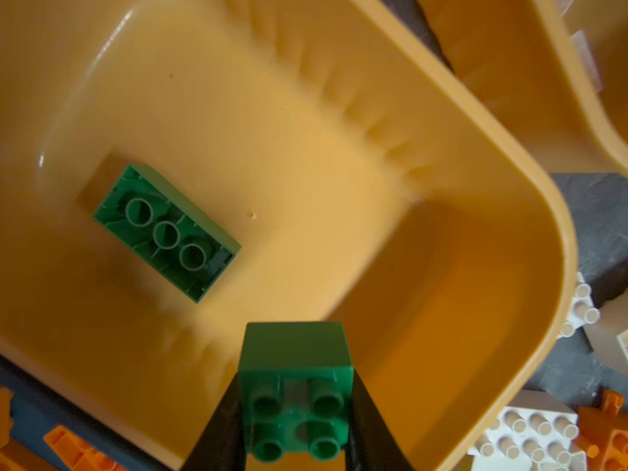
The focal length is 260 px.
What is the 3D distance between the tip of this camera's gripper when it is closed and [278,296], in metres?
0.064

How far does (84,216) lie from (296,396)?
0.145m

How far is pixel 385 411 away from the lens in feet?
0.457

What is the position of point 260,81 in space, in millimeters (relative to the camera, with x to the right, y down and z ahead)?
(-30, -78, 141)

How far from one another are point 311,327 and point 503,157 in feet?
0.283

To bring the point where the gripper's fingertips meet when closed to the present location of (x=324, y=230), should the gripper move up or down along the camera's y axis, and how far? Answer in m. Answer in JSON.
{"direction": "up", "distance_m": 0.052}

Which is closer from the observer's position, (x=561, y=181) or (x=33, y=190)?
(x=33, y=190)

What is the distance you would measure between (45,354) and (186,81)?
0.426 feet

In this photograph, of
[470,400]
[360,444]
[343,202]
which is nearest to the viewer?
[360,444]

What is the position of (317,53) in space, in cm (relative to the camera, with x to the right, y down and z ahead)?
(0.1, -7.5, 11.5)

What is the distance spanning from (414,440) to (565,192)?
164 millimetres

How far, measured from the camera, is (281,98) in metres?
0.143

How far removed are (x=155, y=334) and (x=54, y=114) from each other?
0.116 m

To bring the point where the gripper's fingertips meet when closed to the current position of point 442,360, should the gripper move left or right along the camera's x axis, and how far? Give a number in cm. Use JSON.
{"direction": "right", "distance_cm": 6.9}

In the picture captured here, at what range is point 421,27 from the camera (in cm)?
14.9

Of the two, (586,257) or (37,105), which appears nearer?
(37,105)

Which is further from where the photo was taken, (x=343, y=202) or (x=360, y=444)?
(x=343, y=202)

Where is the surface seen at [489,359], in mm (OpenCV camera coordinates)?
(73, 49, 117)

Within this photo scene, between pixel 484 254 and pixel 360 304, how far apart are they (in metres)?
0.068

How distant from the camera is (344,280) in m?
0.160

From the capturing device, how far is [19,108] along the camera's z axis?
110 mm

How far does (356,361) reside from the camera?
0.166m

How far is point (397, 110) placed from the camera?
0.372ft

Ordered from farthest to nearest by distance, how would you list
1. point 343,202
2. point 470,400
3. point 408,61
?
point 343,202, point 470,400, point 408,61

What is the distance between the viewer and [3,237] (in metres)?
0.105

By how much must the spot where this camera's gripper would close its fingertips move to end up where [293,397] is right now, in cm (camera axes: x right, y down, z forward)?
(0.1, -0.7, -2.1)

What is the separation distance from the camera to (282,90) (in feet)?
0.467
